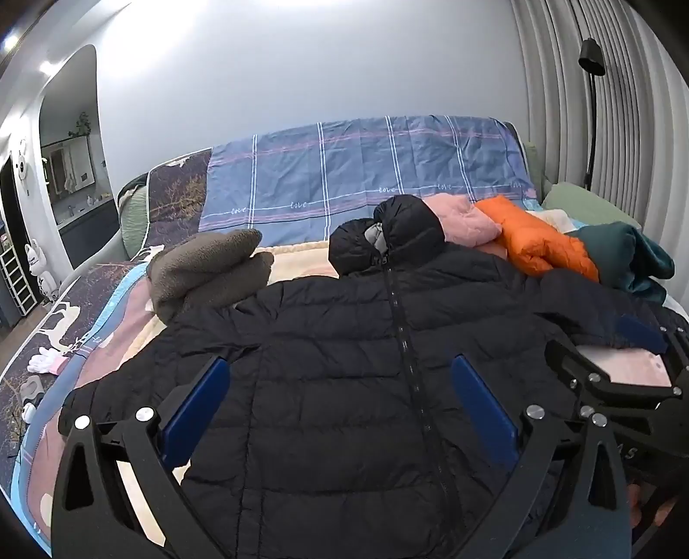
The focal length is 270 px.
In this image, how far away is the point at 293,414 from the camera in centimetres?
26.8

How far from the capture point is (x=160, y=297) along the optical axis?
1.390ft

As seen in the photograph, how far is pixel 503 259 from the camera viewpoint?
1.464ft

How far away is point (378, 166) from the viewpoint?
42.20 inches

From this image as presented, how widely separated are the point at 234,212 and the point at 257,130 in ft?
1.556

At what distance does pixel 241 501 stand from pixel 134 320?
562 millimetres

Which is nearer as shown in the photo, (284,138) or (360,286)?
(360,286)

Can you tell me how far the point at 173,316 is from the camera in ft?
1.439

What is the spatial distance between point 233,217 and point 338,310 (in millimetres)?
850

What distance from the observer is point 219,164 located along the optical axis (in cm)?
109.0

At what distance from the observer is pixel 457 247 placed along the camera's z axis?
1.522ft

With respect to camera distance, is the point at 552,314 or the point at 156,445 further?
the point at 552,314

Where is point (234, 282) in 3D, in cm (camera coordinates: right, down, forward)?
(-20.7, 0.6, 47.9)

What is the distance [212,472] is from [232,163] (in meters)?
1.215

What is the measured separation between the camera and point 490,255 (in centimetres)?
44.8

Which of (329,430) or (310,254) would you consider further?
(310,254)

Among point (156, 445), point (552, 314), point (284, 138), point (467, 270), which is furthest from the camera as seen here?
point (284, 138)

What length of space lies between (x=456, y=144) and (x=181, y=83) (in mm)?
1538

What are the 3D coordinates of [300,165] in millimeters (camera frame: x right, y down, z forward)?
(-188, -494, 1079)

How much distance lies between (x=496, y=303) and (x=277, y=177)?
1.000 meters

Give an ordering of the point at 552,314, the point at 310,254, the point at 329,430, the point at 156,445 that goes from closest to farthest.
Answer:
the point at 156,445, the point at 329,430, the point at 552,314, the point at 310,254

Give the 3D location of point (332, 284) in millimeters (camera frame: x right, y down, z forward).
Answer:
(-21, 10, 480)

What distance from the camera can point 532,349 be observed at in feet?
0.962
